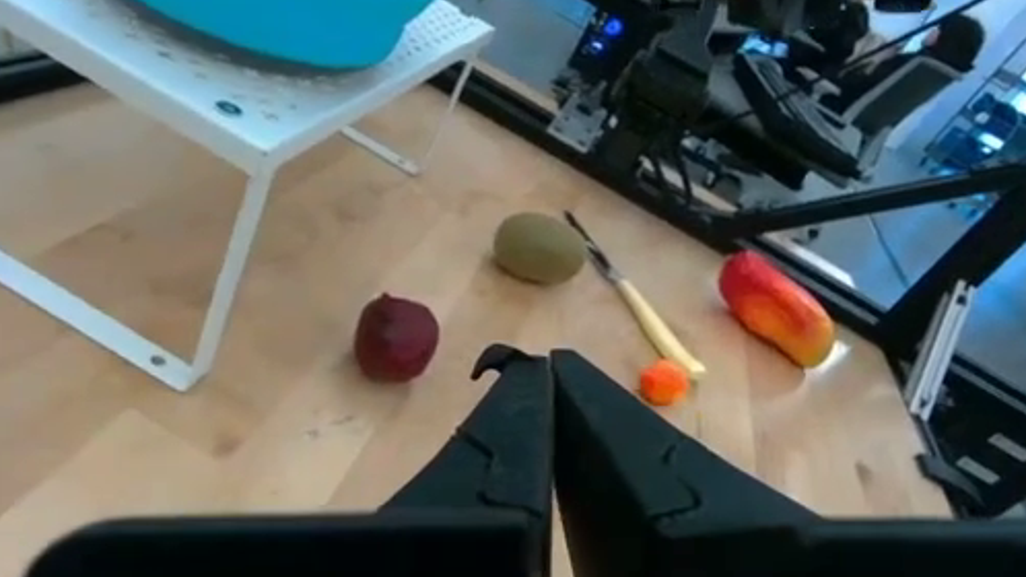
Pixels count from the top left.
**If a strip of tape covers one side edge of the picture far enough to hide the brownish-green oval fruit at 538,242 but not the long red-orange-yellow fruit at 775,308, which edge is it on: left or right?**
Left

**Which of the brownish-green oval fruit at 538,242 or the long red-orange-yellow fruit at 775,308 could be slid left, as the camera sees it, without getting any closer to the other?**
The brownish-green oval fruit

